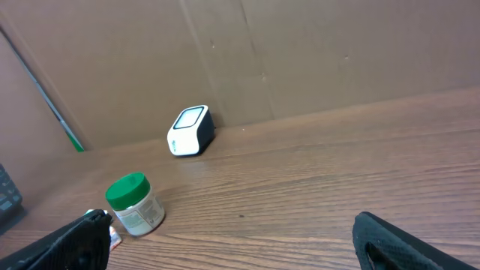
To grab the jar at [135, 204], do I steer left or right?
Hmm, left.
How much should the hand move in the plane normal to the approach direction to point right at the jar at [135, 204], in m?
The gripper should go 0.158 meters left and 0.181 meters down.
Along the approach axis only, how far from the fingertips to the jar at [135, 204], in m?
Something like 0.220 meters.
